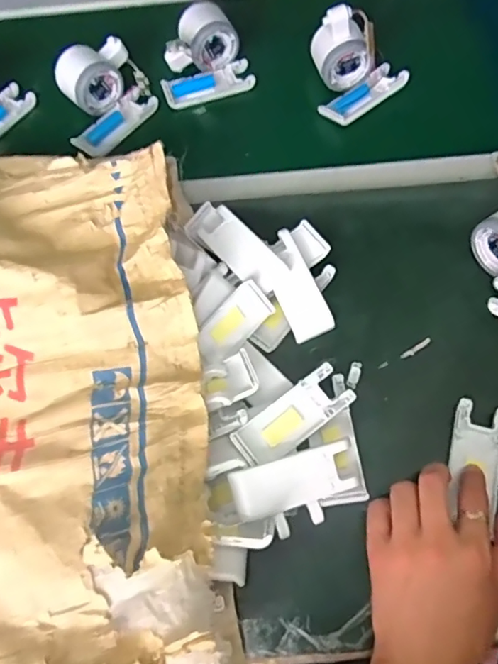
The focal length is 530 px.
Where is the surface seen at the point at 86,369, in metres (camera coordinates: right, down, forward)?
(-0.134, 0.031, 0.440)

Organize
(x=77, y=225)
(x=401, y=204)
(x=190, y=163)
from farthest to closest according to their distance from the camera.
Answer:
(x=190, y=163) → (x=401, y=204) → (x=77, y=225)

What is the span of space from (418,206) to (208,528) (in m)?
0.36

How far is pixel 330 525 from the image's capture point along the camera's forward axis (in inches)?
16.51

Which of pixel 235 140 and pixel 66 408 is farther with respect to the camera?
pixel 235 140

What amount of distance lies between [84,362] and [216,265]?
0.15 metres

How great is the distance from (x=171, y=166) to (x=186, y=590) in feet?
1.28

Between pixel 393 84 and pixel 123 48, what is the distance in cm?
31.1

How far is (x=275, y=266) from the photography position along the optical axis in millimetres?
481

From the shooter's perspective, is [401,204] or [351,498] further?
[401,204]

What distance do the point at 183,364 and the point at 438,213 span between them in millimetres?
291

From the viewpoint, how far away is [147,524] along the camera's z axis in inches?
14.43

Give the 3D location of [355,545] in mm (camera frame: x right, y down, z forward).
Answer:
(82, 166, 414)

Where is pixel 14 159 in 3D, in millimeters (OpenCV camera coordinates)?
(-232, -170, 527)

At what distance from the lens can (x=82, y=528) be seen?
1.250 ft

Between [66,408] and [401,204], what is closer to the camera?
[66,408]

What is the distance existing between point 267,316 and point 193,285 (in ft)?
0.24

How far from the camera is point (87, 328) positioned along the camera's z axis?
43.1 centimetres

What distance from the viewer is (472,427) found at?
441 mm

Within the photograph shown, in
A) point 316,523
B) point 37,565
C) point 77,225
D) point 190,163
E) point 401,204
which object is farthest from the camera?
point 190,163

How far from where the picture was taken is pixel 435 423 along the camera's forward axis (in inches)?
17.66

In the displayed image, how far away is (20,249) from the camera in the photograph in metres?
0.45

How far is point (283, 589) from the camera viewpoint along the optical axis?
16.12 inches
